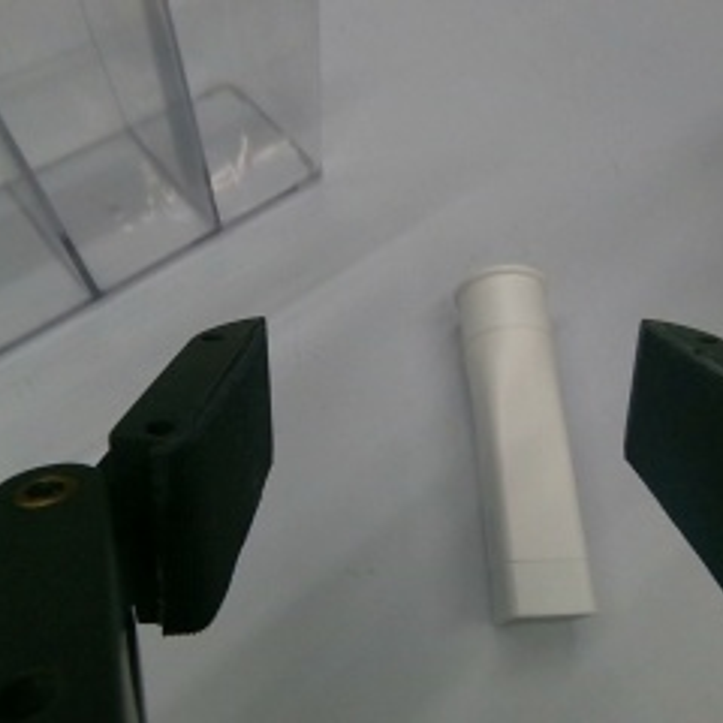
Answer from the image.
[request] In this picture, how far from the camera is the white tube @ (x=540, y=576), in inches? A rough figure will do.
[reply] 6
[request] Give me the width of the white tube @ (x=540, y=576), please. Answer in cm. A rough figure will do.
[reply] 2
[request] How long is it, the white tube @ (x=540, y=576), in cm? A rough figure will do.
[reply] 9
